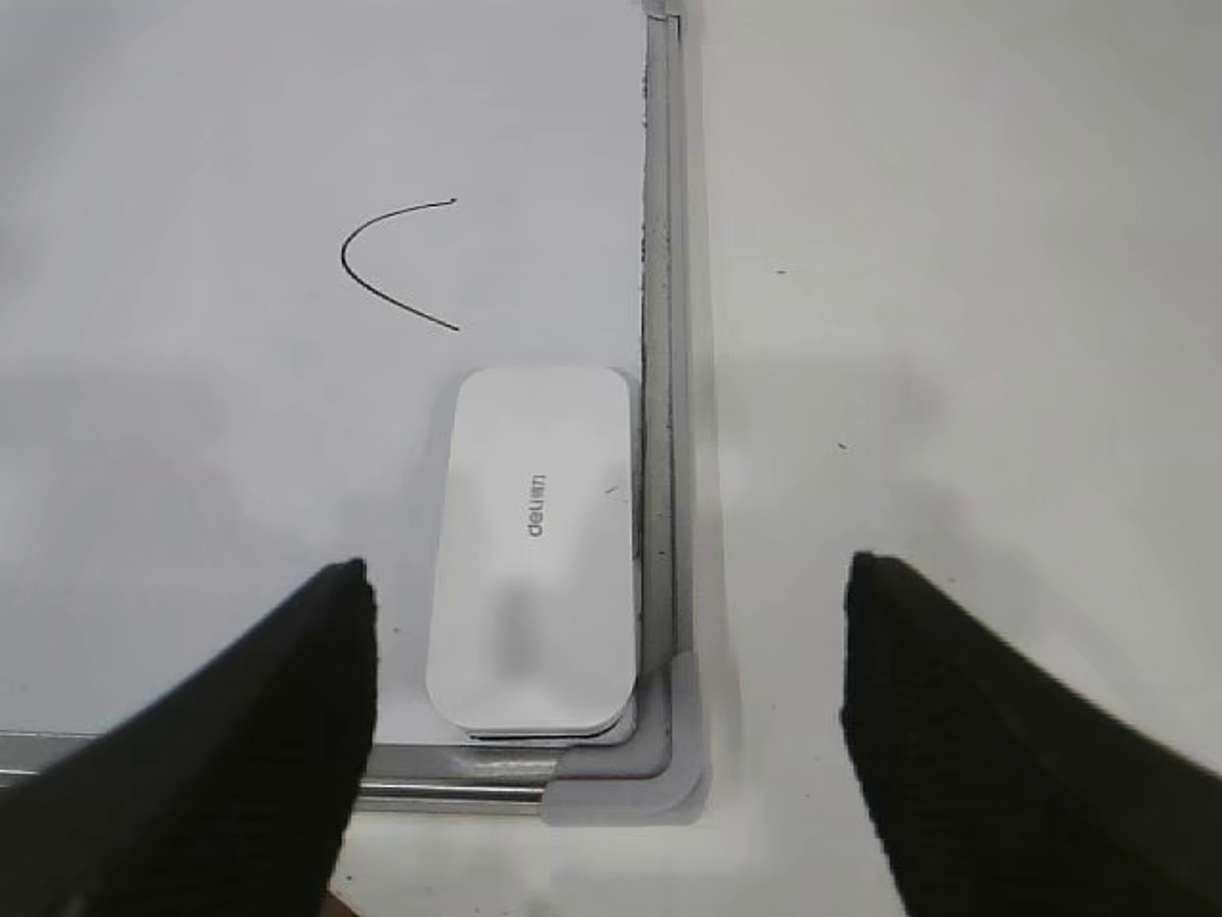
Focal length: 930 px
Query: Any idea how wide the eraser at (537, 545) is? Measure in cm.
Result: 6.1 cm
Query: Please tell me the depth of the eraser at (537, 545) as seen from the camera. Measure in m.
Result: 0.292 m
